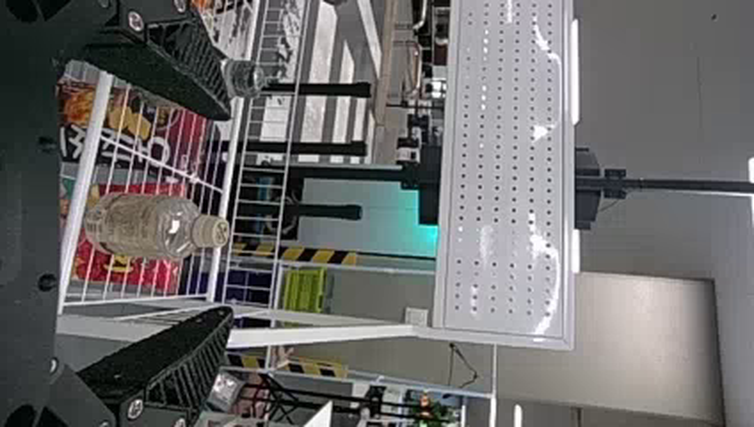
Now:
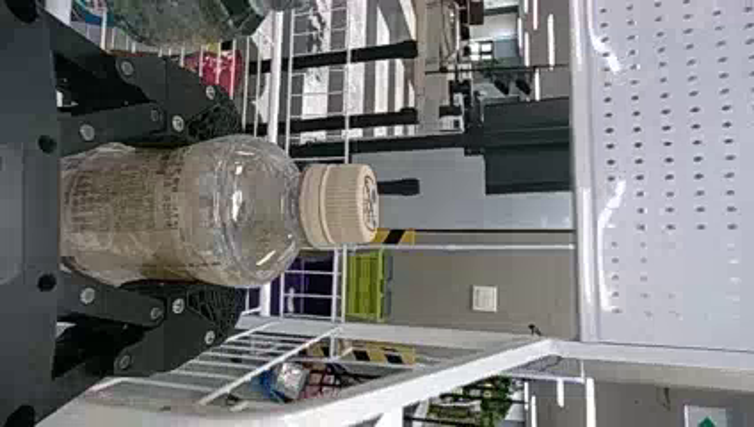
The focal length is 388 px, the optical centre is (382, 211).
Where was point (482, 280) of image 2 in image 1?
[416, 302]
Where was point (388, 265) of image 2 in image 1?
[329, 283]
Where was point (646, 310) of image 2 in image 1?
[475, 307]
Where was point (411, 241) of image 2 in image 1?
[353, 262]
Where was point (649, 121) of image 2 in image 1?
[488, 182]
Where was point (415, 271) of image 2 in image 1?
[354, 291]
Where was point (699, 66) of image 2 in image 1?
[520, 150]
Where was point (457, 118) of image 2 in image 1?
[414, 150]
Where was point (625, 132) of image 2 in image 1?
[472, 188]
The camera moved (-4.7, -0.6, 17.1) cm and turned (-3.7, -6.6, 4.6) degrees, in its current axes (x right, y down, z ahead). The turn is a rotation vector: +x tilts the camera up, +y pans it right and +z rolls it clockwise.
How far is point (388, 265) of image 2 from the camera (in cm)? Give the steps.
In image 1: (329, 283)
Lens distortion: small
Corrected for the turn = (329, 283) rotated by (3.7, 6.6, -4.6) degrees = (379, 259)
Disparity in x = 379 - 388 = -9 px, too small to triangulate
Depth: about 190.6 cm
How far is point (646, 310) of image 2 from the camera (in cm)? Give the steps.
In image 1: (475, 307)
Lens distortion: small
Corrected for the turn = (475, 307) rotated by (3.7, 6.6, -4.6) degrees = (529, 274)
Disparity in x = 529 - 646 = -117 px
Pixels from centre = 529 - 382 = 147 px
Depth = (focal length * move right - pixels from centre * move ahead) / disparity = (388 * (-4.7) - 147 * 17.1) / (-117) = (-1823.6 - 2513.7) / (-117) = -4337.3 / (-117) = 37.1 cm
